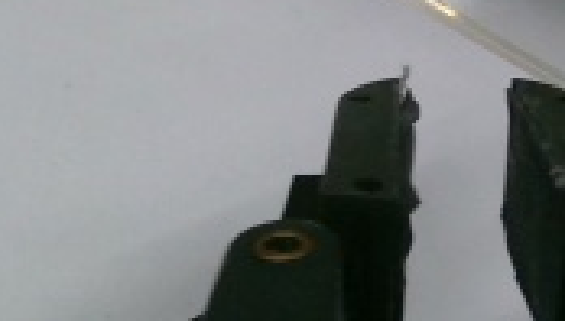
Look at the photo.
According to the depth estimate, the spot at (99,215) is 15.9 cm from the camera.
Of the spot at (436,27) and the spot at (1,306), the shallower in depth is the spot at (1,306).
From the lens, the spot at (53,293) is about 15.1 cm away.
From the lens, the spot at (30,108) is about 17.5 cm away.
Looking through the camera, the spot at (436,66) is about 17.3 cm away.
